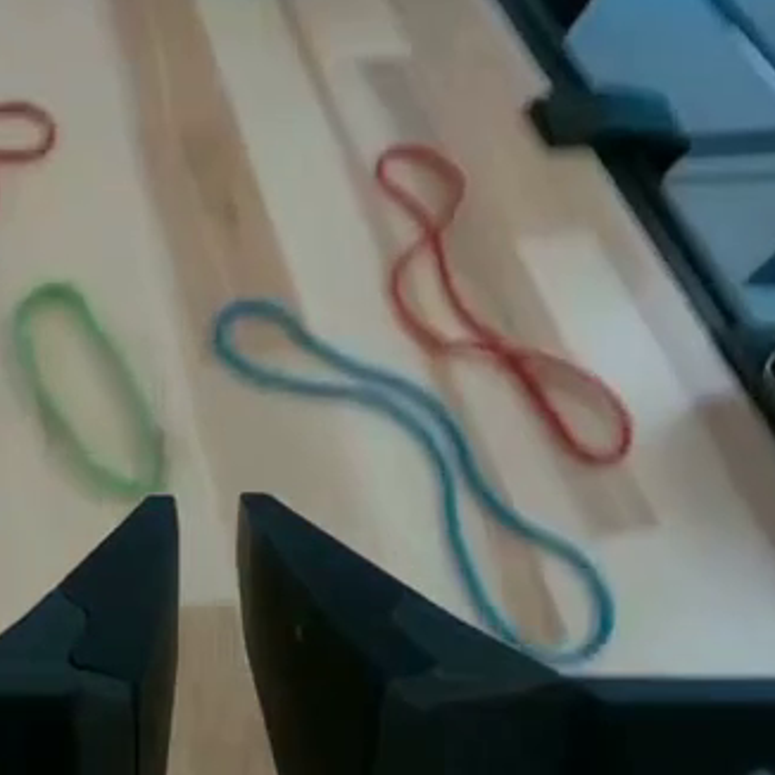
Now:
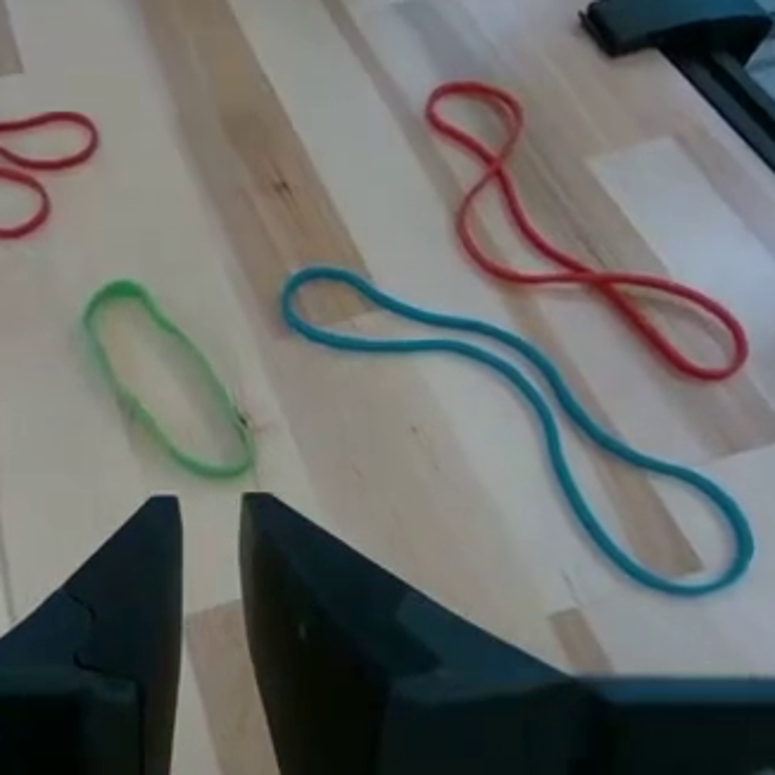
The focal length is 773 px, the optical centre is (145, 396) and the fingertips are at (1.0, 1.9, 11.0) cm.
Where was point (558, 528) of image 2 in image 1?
[444, 584]
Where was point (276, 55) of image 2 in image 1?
[242, 85]
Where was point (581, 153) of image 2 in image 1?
[512, 232]
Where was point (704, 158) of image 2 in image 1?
[619, 256]
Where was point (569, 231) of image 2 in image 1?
[491, 304]
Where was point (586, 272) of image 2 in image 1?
[501, 344]
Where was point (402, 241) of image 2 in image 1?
[338, 287]
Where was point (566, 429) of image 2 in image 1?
[464, 490]
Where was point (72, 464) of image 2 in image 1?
out of view
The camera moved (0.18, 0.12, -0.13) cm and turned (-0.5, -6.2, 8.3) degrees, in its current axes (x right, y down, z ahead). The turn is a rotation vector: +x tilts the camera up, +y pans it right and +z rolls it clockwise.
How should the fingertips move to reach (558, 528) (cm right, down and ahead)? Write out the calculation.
Same point in image 1: (444, 584)
Lens distortion: small, but the shift is too small to rely on once the turn is undone
Depth by eye ≈ 20.5 cm
Right of the camera ≈ 11.1 cm
Down from the camera ≈ 3.6 cm
Offset = (right, down, depth) - fingertips = (11.1, 3.6, 20.5) - (1.0, 1.9, 11.0) = (10.1, 1.7, 9.5) cm
Between the fingers? no
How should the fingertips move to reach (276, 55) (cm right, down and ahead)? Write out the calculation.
Same point in image 1: (242, 85)
Lens distortion: small
With the camera's turn undone = (242, 85) rotated by (0.5, 6.2, -8.3) degrees = (281, 55)
Parallax in x = 281 - 276 = 5 px, too small to triangulate
Depth by eye ≈ 30.3 cm
Right of the camera = (x - centre x) * depth / focal length = (276 - 145) * 30.3 / 773 = 5.1 cm
Down from the camera = (y - centre y) * depth / focal length = (55 - 396) * 30.3 / 773 = -13.4 cm
Offset = (right, down, depth) - fingertips = (5.1, -13.4, 30.3) - (1.0, 1.9, 11.0) = (4.1, -15.3, 19.3) cm
Between the fingers? no
